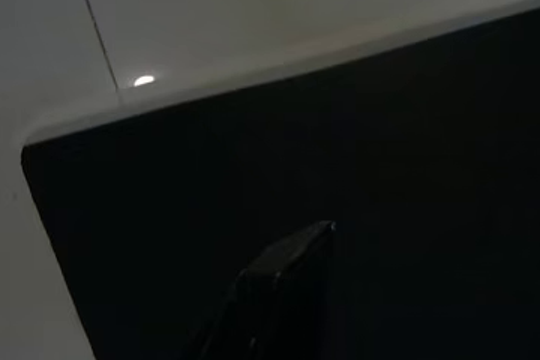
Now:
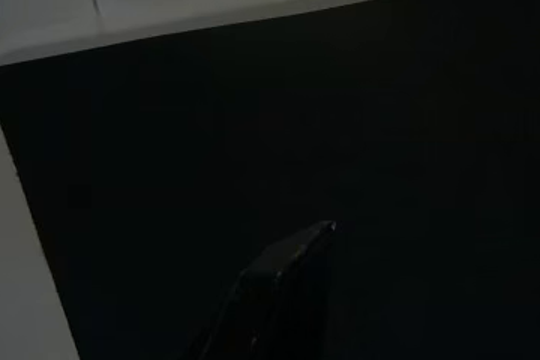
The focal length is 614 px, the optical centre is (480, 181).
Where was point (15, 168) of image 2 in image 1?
[49, 239]
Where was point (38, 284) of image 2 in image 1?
[76, 349]
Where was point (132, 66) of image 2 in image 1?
[152, 135]
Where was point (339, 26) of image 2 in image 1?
[346, 81]
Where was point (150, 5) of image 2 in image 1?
[166, 75]
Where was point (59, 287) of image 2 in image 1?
[96, 351]
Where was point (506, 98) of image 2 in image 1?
[513, 139]
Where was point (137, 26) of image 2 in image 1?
[154, 96]
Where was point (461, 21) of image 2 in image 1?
[463, 68]
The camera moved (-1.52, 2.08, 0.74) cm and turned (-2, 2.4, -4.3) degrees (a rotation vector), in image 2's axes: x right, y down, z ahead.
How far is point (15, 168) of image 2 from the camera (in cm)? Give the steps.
Same point in image 1: (49, 239)
Lens distortion: small
Corrected for the turn = (49, 239) rotated by (2, -2.4, 4.3) degrees = (8, 185)
Disparity in y = 185 - 168 = 17 px
Pixels from centre = 185 - 181 = 4 px
Depth = (focal length * move down - pixels from centre * move ahead) / disparity = (614 * 2.08 - 4 * 0.74) / 17 = (1277.12 - 2.96) / 17 = 1274.16 / 17 = 75.0 cm
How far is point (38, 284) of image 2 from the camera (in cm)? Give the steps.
Same point in image 1: (76, 349)
Lens distortion: small
Corrected for the turn = (76, 349) rotated by (2, -2.4, 4.3) degrees = (31, 299)
Disparity in y = 299 - 284 = 15 px
Pixels from centre = 299 - 181 = 118 px
Depth = (focal length * move down - pixels from centre * move ahead) / disparity = (614 * 2.08 - 118 * 0.74) / 15 = (1277.12 - 87.32) / 15 = 1189.8 / 15 = 79.3 cm
